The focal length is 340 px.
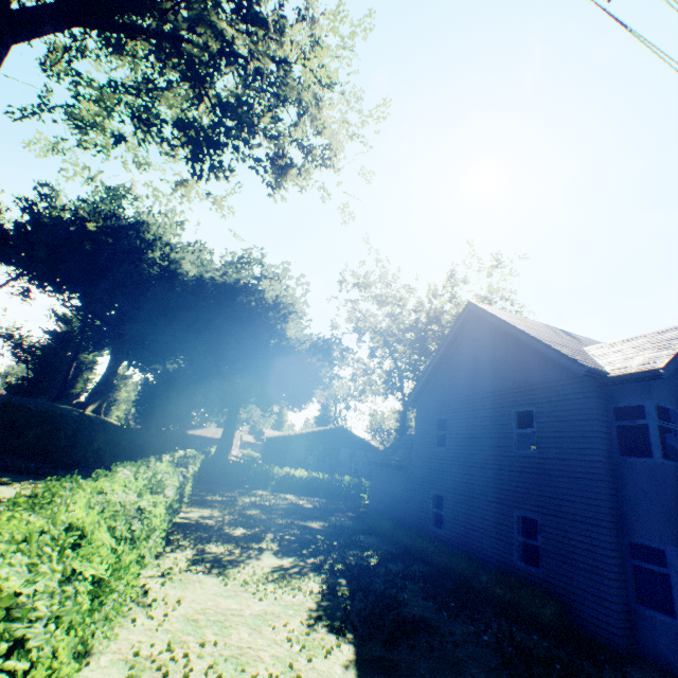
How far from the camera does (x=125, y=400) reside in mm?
77438

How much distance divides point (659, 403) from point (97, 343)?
5750cm

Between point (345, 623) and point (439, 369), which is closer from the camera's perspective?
point (345, 623)

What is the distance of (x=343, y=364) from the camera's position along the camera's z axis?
3812 centimetres

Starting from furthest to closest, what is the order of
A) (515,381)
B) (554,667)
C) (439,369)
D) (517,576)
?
(439,369)
(515,381)
(517,576)
(554,667)

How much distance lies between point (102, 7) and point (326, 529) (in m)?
18.9

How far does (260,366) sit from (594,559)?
3165cm

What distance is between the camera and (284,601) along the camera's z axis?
26.2 feet

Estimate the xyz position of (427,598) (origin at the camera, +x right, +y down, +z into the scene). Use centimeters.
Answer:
(250, 731, 956)

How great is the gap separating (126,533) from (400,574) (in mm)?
9895

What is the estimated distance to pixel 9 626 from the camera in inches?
77.7

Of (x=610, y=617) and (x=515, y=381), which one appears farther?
(x=515, y=381)

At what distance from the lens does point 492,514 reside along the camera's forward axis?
1257cm

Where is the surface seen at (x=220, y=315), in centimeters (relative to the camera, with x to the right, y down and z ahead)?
(-1286, -259, 3691)

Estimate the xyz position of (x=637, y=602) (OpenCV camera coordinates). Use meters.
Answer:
(7.57, 6.69, 8.61)

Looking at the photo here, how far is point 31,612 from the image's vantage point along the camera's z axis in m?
2.10

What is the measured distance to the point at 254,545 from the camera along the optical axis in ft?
39.6

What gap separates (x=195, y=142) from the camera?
24.9 feet

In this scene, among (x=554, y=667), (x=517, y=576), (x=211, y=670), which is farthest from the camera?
(x=517, y=576)

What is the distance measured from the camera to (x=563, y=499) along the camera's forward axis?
402 inches

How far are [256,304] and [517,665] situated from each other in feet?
113

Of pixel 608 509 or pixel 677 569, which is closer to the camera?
pixel 677 569

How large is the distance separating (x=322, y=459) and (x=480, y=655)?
29.6 m
